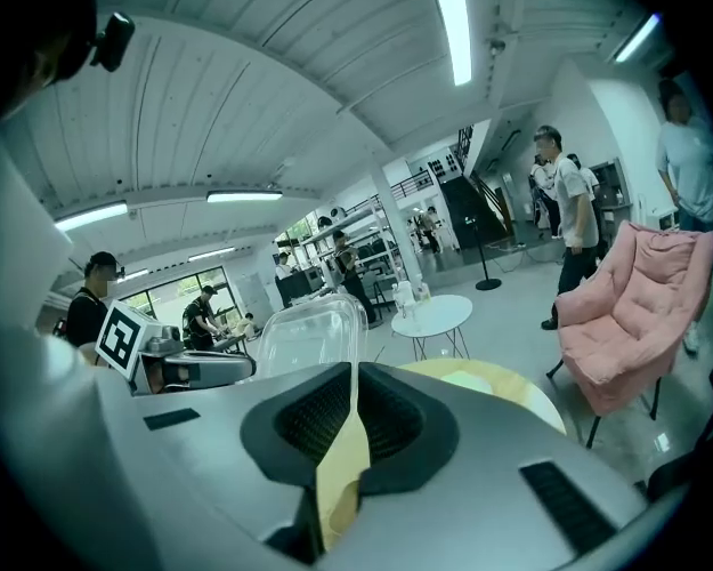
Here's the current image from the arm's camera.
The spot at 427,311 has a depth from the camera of 102 centimeters.
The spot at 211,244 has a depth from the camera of 357 centimeters.
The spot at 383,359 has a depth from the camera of 180 centimeters.
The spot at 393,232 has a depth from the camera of 310 centimeters.
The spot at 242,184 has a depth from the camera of 226 centimeters.
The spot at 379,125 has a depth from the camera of 201 centimeters.
